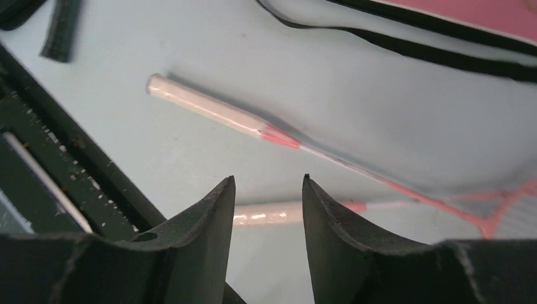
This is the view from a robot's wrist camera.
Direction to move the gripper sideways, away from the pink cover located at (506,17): left.
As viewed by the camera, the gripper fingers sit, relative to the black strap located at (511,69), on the left.
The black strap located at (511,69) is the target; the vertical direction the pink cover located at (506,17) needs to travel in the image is down.
